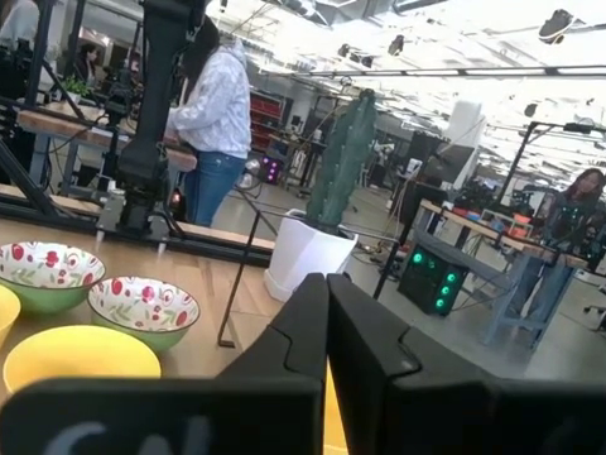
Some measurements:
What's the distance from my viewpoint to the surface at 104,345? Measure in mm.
376 mm
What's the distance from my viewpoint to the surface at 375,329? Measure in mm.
72 mm
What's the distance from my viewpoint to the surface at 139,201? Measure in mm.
707 mm
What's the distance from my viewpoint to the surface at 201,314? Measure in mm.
554 mm
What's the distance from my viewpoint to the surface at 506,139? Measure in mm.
4046 mm
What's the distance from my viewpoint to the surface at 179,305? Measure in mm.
481 mm
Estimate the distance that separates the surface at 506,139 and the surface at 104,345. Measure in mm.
4368 mm
